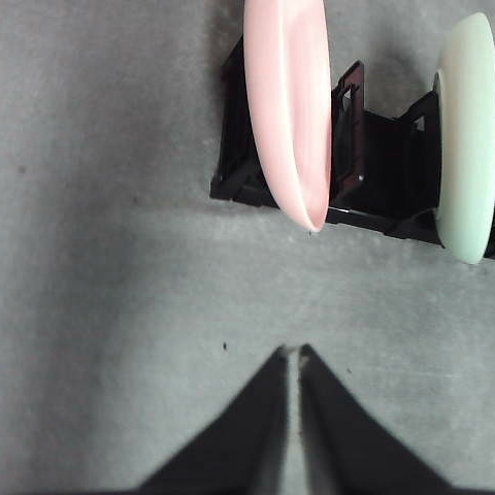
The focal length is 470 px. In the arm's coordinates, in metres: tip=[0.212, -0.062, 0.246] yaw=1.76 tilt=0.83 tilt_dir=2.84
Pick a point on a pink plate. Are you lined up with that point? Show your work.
Pink plate: pixel (289, 103)
Spot straight below the gripper: (139, 398)
Offset right in the picture ≈ 0.036 m
Offset up in the picture ≈ 0.147 m
Picture right, in the arm's axes = (cos(yaw), sin(yaw)) = (cos(1.76), sin(1.76)) = (-0.188, 0.982)
Picture up, in the arm's axes = (-sin(yaw), cos(yaw)) = (-0.982, -0.188)
Move = offset right × picture right + offset up × picture up = 0.036 × (-0.188, 0.982) + 0.147 × (-0.982, -0.188) = (-0.151, 0.008) m
Target = tip + move = (0.212, -0.062) + (-0.151, 0.008) = (0.061, -0.054) m
Length of the move = √((-0.151)² + 0.008²) = 0.151 m
Lined up (within 0.02 m)? 0.151 ≥ 0.02, so no
